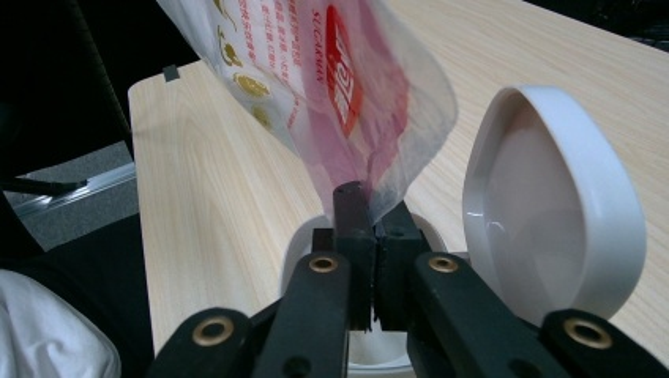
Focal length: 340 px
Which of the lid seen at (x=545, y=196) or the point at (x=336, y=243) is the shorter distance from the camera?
point at (x=336, y=243)

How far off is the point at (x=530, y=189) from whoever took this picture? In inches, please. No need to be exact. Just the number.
4

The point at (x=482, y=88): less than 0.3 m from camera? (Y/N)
N.

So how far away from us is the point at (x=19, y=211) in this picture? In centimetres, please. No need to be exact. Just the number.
123

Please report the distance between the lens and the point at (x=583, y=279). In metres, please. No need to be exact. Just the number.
0.07

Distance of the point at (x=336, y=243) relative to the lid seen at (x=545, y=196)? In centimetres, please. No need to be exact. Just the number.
7

